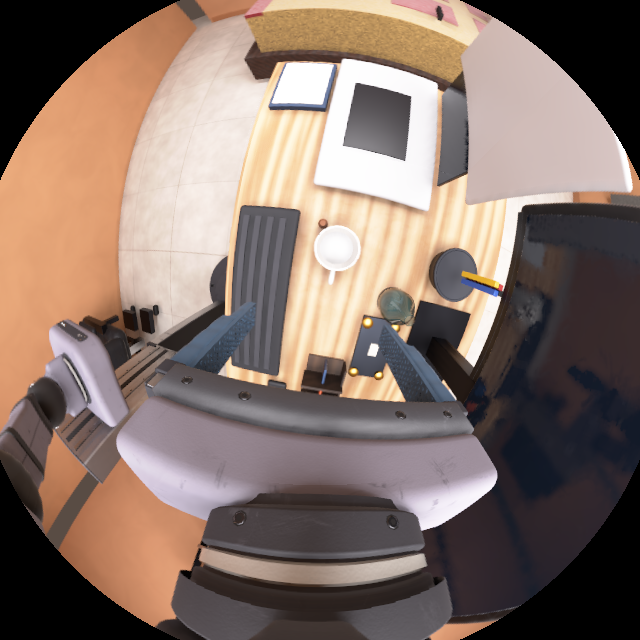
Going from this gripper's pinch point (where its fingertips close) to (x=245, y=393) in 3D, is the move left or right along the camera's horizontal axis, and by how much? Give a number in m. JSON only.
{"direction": "left", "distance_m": 0.025}

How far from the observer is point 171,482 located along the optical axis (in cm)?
3.3

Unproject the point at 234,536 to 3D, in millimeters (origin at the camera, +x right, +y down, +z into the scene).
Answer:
(-17, 43, 23)

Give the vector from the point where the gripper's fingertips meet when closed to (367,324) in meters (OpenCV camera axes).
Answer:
(0.119, 0.006, 0.304)

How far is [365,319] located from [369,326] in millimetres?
21

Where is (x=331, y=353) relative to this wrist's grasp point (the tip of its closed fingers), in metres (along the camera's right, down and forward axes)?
(0.033, 0.088, 0.369)

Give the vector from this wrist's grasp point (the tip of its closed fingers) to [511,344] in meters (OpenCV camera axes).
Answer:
(0.314, 0.035, 0.033)

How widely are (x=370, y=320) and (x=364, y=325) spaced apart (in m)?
0.019

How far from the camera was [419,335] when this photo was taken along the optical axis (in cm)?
53.2

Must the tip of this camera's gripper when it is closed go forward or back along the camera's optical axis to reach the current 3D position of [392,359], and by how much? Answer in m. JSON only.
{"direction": "back", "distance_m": 0.039}

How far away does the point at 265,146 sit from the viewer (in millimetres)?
393

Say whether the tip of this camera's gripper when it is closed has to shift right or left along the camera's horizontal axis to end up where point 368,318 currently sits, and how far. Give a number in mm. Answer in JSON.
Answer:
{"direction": "right", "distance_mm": 121}

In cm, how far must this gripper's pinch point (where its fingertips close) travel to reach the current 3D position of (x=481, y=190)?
32.8

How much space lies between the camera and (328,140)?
0.360 meters

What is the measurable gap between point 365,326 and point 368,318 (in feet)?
0.070

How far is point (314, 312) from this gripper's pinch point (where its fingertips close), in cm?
33.2

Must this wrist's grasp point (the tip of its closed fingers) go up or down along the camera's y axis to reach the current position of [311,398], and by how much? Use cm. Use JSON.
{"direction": "down", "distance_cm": 2.4}

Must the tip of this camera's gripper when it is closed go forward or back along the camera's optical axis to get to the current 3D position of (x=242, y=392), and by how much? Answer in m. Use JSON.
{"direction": "back", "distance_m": 0.139}

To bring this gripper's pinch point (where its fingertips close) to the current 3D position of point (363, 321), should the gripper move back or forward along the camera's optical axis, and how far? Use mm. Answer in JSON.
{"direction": "forward", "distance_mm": 306}

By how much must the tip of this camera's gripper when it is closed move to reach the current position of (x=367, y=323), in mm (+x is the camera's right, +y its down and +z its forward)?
(119, 4, 303)
